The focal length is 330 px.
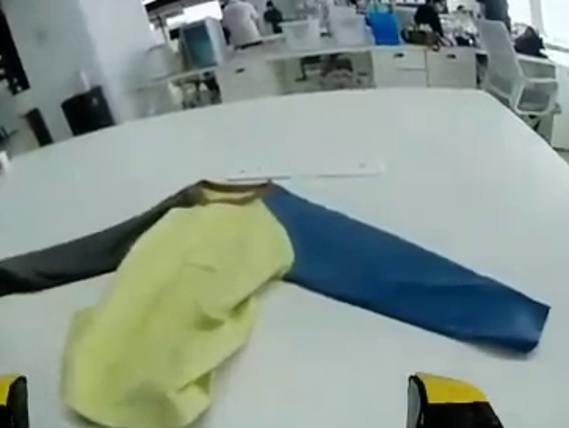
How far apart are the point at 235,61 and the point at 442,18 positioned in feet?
8.570

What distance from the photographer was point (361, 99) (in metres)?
0.954

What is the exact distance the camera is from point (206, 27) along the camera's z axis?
2.101 m

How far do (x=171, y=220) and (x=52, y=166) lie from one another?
2.770ft

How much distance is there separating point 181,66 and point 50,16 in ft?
4.594

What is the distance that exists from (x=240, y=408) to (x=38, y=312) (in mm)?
346

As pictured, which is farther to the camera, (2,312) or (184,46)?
(184,46)

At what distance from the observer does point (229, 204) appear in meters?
0.532

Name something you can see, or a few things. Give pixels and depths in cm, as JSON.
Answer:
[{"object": "blue sleeve", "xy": [411, 284], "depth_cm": 34.3}, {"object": "white strip", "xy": [325, 174], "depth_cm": 58.3}, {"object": "dark grey sleeve", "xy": [74, 261], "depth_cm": 47.2}, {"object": "round white table", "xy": [380, 422], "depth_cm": 22.5}]

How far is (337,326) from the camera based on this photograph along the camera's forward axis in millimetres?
317

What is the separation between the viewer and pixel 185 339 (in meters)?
0.307

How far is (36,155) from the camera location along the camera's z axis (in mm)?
1241

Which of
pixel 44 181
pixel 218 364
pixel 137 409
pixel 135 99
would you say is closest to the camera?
pixel 137 409

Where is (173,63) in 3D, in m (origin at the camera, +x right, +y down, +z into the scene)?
(-0.871, -1.280, 2.467)

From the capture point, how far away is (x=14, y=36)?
2.182 metres

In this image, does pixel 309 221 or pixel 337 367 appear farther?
pixel 309 221

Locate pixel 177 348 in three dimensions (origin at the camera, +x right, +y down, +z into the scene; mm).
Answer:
(-102, 134, 298)

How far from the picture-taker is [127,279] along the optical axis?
38.3cm
